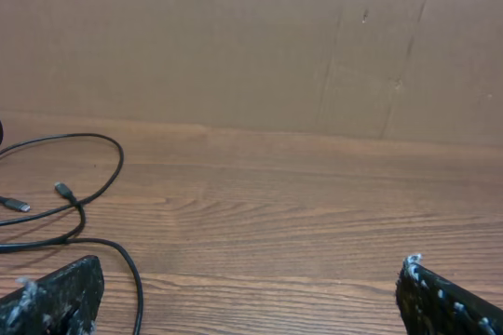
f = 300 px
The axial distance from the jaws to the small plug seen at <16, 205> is 23 centimetres.
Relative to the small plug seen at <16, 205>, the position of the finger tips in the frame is lower.
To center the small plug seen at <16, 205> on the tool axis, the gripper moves 28 centimetres left and 12 centimetres down.
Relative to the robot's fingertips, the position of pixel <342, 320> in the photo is lower.
